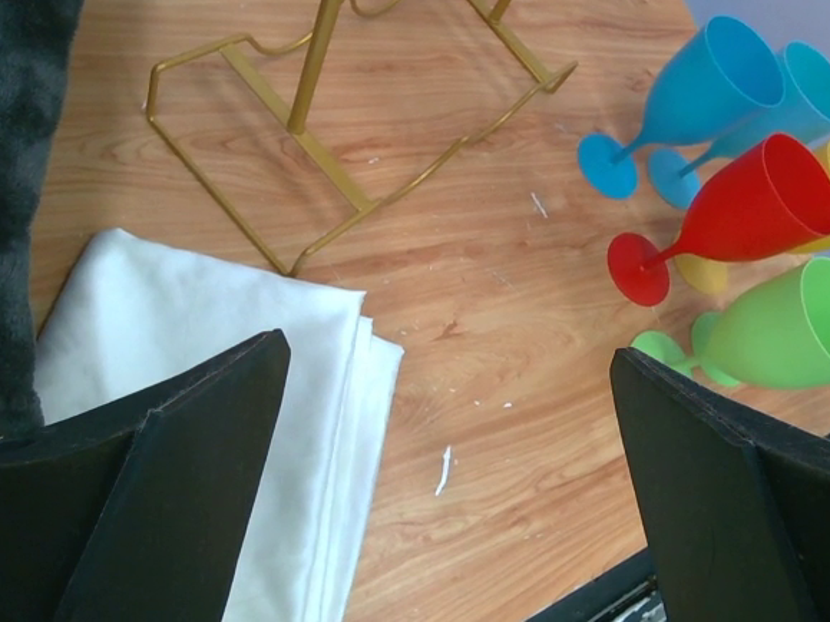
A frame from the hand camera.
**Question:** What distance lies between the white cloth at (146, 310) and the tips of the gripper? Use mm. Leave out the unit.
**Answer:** 252

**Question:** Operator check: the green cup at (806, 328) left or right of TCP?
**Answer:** right

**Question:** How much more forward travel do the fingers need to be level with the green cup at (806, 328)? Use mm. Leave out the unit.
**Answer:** 122

